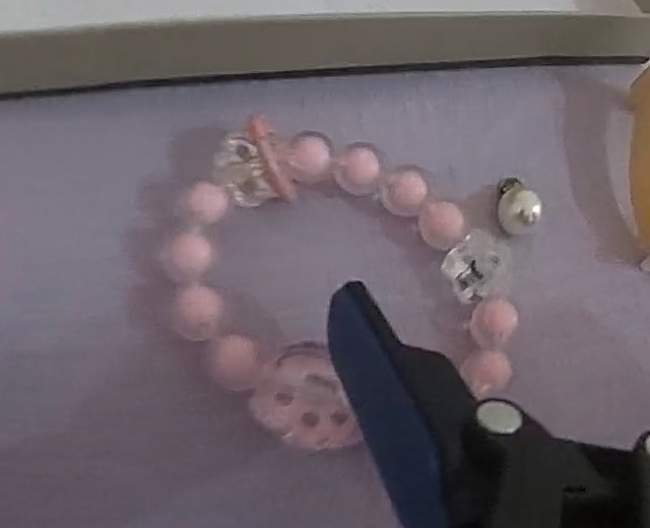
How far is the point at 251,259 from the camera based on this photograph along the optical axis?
0.477 ft

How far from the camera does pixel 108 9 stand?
167 millimetres

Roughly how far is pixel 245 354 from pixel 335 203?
49mm

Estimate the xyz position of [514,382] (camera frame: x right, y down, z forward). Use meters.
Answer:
(0.048, 0.031, 0.151)

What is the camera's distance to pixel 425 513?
0.261ft

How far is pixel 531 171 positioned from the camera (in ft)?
0.60

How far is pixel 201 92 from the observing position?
0.532 ft

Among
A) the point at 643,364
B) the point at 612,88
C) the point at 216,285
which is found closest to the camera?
the point at 216,285

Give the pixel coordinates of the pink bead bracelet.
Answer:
(317, 279)

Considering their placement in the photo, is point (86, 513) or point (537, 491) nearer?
point (537, 491)

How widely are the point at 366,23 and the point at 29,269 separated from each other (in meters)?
0.10

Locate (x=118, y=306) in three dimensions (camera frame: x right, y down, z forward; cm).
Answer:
(-4.5, 1.0, 13.2)

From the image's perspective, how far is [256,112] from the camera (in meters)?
0.16

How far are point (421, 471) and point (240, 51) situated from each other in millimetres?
115

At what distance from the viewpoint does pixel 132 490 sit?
0.384ft

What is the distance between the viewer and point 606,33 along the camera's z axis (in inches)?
7.73

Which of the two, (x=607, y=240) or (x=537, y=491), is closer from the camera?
(x=537, y=491)

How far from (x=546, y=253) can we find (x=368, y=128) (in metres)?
0.06
